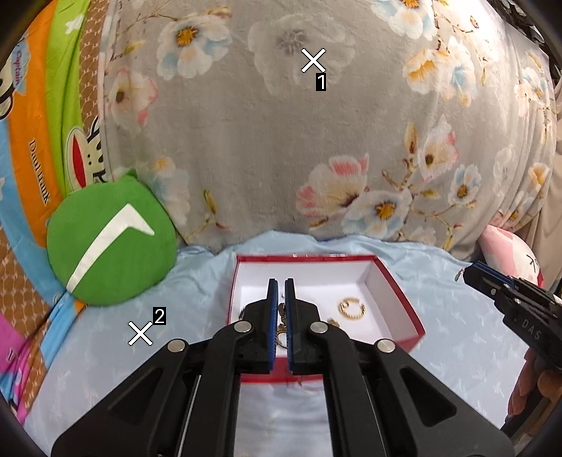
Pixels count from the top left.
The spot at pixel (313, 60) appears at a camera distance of 33cm.
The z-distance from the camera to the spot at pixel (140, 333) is 33cm.
